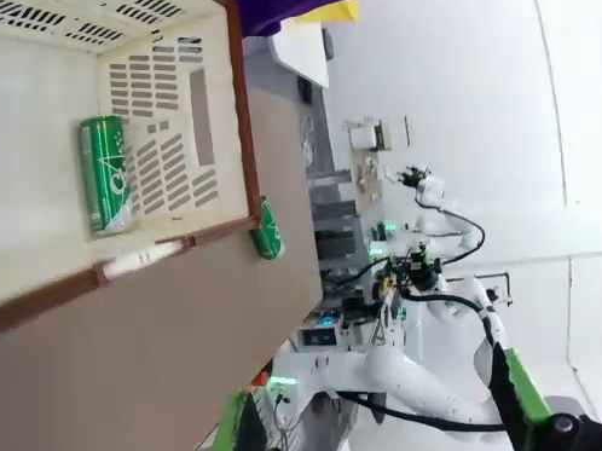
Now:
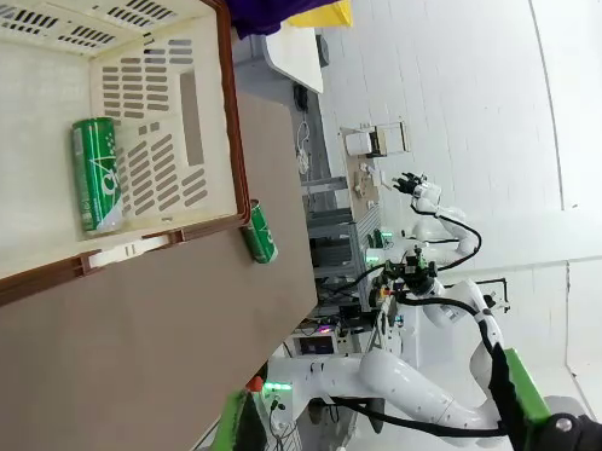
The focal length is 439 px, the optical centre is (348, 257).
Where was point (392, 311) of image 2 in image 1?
[395, 304]
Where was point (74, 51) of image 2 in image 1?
[81, 48]
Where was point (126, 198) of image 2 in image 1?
[135, 198]
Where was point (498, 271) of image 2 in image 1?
[501, 265]
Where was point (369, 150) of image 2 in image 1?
[374, 144]
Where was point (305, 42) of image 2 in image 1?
[310, 37]
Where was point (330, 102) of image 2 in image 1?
[335, 95]
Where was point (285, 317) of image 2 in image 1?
[291, 313]
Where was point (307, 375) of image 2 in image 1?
[312, 369]
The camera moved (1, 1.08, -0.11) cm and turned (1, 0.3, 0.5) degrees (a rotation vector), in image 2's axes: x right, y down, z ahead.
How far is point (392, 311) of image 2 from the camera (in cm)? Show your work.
Same point in image 1: (395, 304)
Lens distortion: small
Without the rotation = (395, 304) rotated by (-1, -0.3, -0.5) degrees = (393, 311)
Disparity in x = 393 - 392 = 1 px, too small to triangulate
Depth by eye ~ 328.6 cm
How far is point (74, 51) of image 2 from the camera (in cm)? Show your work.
Same point in image 1: (81, 48)
Lens distortion: too large to triangulate
Depth by eye ~ 41.8 cm
